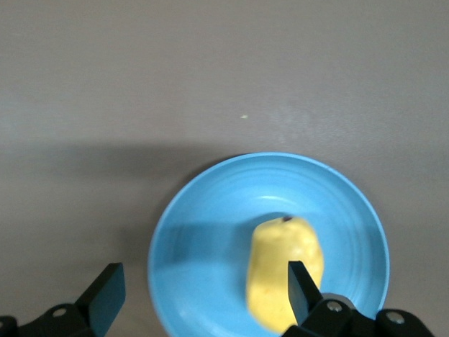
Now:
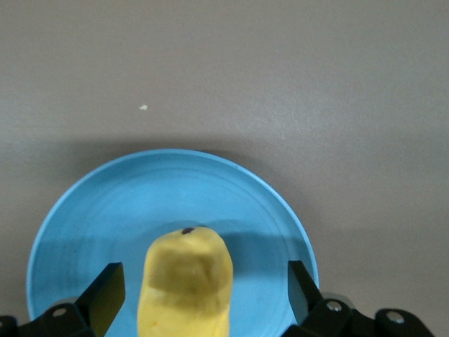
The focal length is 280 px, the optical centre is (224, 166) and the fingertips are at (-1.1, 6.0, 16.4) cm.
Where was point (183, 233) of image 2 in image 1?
[284, 220]
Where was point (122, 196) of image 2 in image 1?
[227, 190]
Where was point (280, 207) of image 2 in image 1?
[358, 203]
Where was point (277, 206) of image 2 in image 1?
[355, 201]
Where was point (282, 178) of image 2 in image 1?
[356, 179]
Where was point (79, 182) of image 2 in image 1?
[199, 177]
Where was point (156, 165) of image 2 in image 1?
[257, 165]
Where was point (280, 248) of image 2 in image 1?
[352, 238]
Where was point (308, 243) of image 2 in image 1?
[382, 233]
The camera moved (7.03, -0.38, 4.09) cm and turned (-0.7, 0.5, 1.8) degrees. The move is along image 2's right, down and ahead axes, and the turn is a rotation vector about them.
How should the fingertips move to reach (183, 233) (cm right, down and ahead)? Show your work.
In image 1: (284, 220)
Lens distortion: small
Corrected for the turn = (284, 220) rotated by (0.7, -0.5, -1.8) degrees = (283, 215)
Shift in x = 283 − 183 = 100 px
Pixels from centre = 283 − 224 = 59 px
Depth = (focal length × move right − pixels from centre × move ahead) / shift = (280 × 7.03 − 59 × 4.09) / 100 = (1968.4 − 241.31) / 100 = 1727.09 / 100 = 17.3 cm
Right of the camera = (x − centre x) × depth / focal length = (183 − 224) × 17.3 / 280 = -2.5 cm
Down from the camera = (y − centre y) × depth / focal length = (233 − 166) × 17.3 / 280 = 4.1 cm
Offset = (right, down, depth) − fingertips = (-2.5, 4.1, 17.3) − (-1.1, 6.0, 16.4) = (-1.4, -1.9, 0.9) cm
Between the fingers? maybe
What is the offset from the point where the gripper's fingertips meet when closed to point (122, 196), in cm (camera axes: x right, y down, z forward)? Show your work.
In image 1: (227, 190)
Lens distortion: small
Corrected for the turn = (227, 190) rotated by (0.7, -0.5, -1.8) degrees = (225, 186)
Shift in x = 225 − 122 = 103 px
Pixels from centre = 225 − 224 = 1 px
Depth = (focal length × move right − pixels from centre × move ahead) / shift = (280 × 7.03 − 1 × 4.09) / 103 = (1968.4 − 4.09) / 103 = 1964.31 / 103 = 19.1 cm
Right of the camera = (x − centre x) × depth / focal length = (122 − 224) × 19.1 / 280 = -7.0 cm
Down from the camera = (y − centre y) × depth / focal length = (196 − 166) × 19.1 / 280 = 2.0 cm
Offset = (right, down, depth) − fingertips = (-7.0, 2.0, 19.1) − (-1.1, 6.0, 16.4) = (-5.9, -4.0, 2.7) cm
Between the fingers? no
